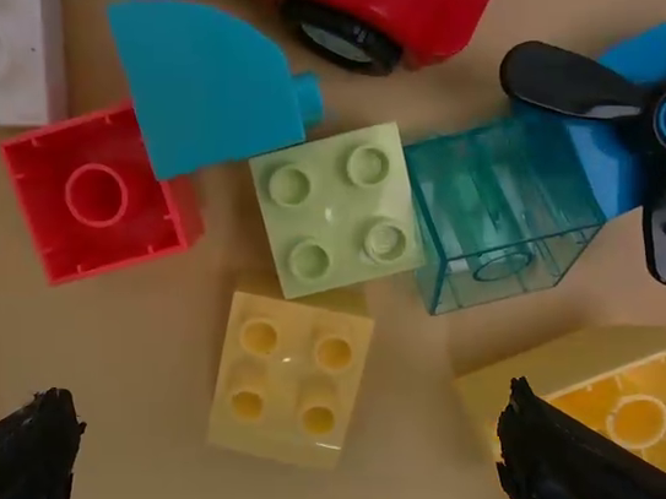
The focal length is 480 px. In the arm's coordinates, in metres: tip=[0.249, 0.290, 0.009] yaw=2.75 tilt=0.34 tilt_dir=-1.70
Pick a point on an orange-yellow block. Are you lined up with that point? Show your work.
Orange-yellow block: at (605, 392)
Where the gripper would land: (292, 386)
Error right in the picture ≈ 0.069 m
Error up in the picture ≈ -0.001 m
Picture right, in the arm's axes = (cos(yaw), sin(yaw)) = (cos(2.75), sin(2.75)) = (-0.924, 0.382)
Picture up, in the arm's axes = (-sin(yaw), cos(yaw)) = (-0.382, -0.924)
Move = error right × picture right + error up × picture up = 0.069 × (-0.924, 0.382) + (-0.001) × (-0.382, -0.924) = (-0.063, 0.027) m
Goal = tip + move = (0.249, 0.290) + (-0.063, 0.027) = (0.186, 0.317) m
Length of the move = √((-0.063)² + 0.027²) = 0.069 m
Lined up (within 0.02 m)? 0.069 ≥ 0.02, so no
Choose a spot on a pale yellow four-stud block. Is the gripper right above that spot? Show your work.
Pale yellow four-stud block: at (291, 375)
Where the gripper would land: (292, 386)
Error right in the picture ≈ 0.000 m
Error up in the picture ≈ 0.002 m
Picture right, in the arm's axes = (cos(yaw), sin(yaw)) = (cos(2.75), sin(2.75)) = (-0.924, 0.382)
Picture up, in the arm's axes = (-sin(yaw), cos(yaw)) = (-0.382, -0.924)
Move = error right × picture right + error up × picture up = 0.000 × (-0.924, 0.382) + 0.002 × (-0.382, -0.924) = (-0.001, -0.002) m
Goal = tip + move = (0.249, 0.290) + (-0.001, -0.002) = (0.248, 0.288) m
Length of the move = √((-0.001)² + (-0.002)²) = 0.002 m
Lined up (within 0.02 m)? 0.002 < 0.02, so yes
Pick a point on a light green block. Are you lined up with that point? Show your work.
Light green block: at (337, 210)
Where the gripper would land: (292, 386)
Error right in the picture ≈ 0.011 m
Error up in the picture ≈ 0.040 m
Picture right, in the arm's axes = (cos(yaw), sin(yaw)) = (cos(2.75), sin(2.75)) = (-0.924, 0.382)
Picture up, in the arm's axes = (-sin(yaw), cos(yaw)) = (-0.382, -0.924)
Move = error right × picture right + error up × picture up = 0.011 × (-0.924, 0.382) + 0.040 × (-0.382, -0.924) = (-0.025, -0.033) m
Goal = tip + move = (0.249, 0.290) + (-0.025, -0.033) = (0.224, 0.257) m
Length of the move = √((-0.025)² + (-0.033)²) = 0.041 m
Lined up (within 0.02 m)? 0.041 ≥ 0.02, so no
